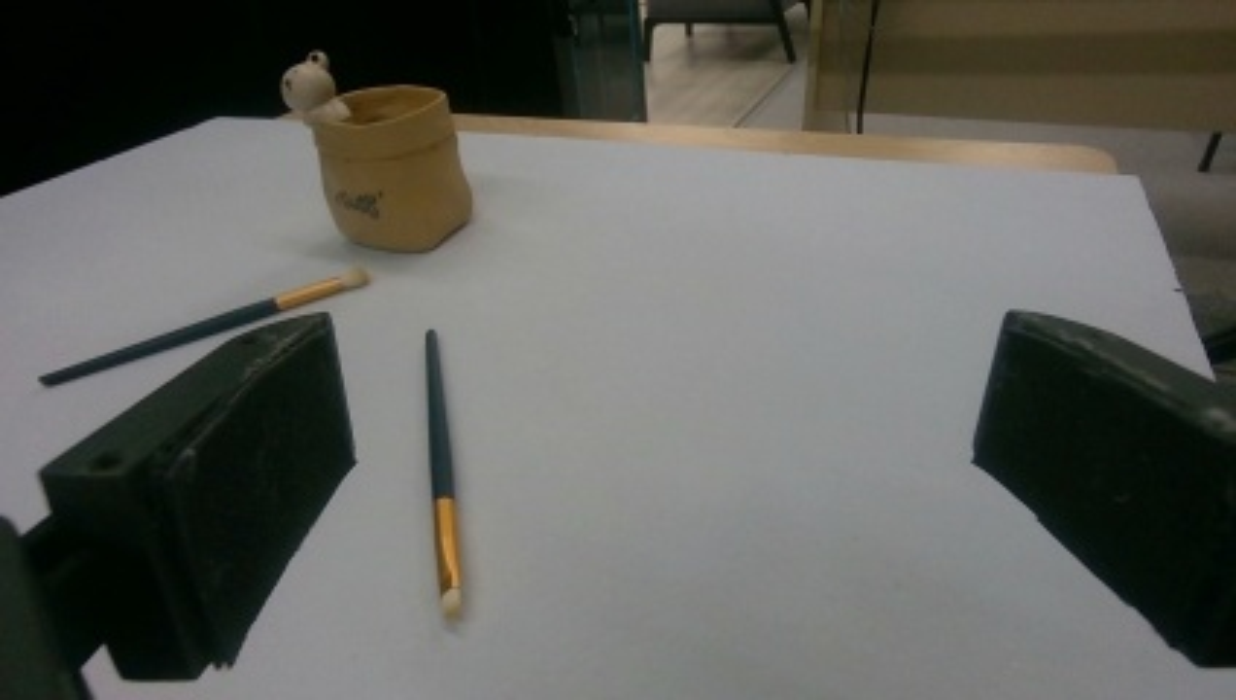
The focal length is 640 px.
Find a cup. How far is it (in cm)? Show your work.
Position in the image: (397, 191)
Edge pixels: (325, 183), (459, 157)
Size in the image = √((459 - 325)² + (183 - 157)²) = 136 px
Physical size ≈ 7.7 cm
Depth = focal length × physical size / size in the image = 640 × 7.7 / 136 = 36.2 cm
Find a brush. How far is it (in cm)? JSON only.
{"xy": [354, 278], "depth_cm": 34.5}
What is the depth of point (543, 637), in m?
0.175
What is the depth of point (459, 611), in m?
0.185
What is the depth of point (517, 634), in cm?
17.7
